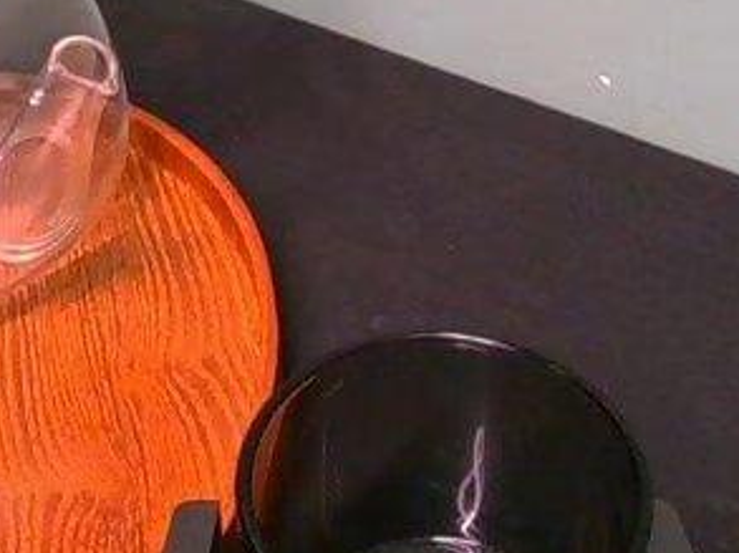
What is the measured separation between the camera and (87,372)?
0.26 meters

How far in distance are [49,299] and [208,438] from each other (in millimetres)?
74

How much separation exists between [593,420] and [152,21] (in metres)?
0.33

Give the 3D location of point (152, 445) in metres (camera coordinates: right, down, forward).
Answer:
(-0.051, 0.040, 0.236)

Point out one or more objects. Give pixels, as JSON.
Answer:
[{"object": "glass", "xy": [435, 486]}]

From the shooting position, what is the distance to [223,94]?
1.264 feet

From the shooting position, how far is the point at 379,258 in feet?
0.98

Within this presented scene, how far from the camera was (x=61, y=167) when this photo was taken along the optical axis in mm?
242

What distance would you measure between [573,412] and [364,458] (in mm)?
42

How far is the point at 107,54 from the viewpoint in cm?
21.8

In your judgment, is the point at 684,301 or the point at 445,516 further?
the point at 684,301

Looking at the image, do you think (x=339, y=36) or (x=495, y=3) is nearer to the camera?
(x=495, y=3)

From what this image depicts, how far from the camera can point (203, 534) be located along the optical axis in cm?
16.9

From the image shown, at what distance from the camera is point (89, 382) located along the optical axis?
25.4cm

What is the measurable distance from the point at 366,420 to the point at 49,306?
0.405 feet

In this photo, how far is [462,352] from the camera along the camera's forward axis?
18.8cm

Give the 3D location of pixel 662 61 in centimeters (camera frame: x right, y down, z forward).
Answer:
(10.2, -7.5, 34.2)
